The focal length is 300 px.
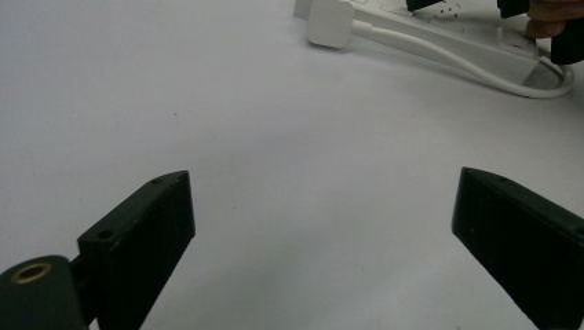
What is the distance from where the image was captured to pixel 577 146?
22.0 cm

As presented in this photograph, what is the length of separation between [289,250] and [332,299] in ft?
0.10

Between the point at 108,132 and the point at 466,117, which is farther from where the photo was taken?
the point at 466,117

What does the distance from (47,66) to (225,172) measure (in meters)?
0.17

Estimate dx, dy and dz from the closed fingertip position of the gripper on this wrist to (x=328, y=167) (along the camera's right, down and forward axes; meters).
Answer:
(0.013, -0.006, 0.073)

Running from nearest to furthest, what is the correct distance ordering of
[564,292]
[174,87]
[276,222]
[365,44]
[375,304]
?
1. [564,292]
2. [375,304]
3. [276,222]
4. [174,87]
5. [365,44]

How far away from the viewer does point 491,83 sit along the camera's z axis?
0.818ft

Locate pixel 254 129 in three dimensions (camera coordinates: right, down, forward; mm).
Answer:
(-25, -24, 199)

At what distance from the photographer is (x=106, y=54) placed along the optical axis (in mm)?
233

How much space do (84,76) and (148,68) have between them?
4.3 centimetres

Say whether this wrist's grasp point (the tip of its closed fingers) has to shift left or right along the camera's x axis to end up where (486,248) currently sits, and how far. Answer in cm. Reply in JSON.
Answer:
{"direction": "right", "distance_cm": 4.4}

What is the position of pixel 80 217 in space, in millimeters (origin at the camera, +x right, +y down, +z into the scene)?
(-108, 27, 151)

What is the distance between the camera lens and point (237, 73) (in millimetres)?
233

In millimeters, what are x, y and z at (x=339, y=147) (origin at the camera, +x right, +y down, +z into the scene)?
(31, -11, 197)

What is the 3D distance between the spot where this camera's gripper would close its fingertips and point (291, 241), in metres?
0.05

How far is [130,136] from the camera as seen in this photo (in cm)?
18.6

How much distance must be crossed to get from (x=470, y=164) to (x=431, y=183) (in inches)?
1.43

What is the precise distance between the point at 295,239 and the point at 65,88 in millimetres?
190

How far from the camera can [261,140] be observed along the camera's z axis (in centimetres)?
19.4

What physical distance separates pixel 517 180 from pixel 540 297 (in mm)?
157

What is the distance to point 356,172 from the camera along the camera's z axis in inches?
7.32

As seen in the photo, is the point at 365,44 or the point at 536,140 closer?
the point at 536,140

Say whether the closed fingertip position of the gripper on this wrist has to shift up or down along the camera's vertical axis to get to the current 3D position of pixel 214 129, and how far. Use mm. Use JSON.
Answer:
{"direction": "up", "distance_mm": 31}

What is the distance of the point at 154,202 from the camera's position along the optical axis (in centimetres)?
7.5

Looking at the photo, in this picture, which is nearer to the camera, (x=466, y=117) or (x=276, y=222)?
(x=276, y=222)

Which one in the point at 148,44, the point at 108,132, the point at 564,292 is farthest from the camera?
the point at 148,44

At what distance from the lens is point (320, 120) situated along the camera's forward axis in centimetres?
21.0
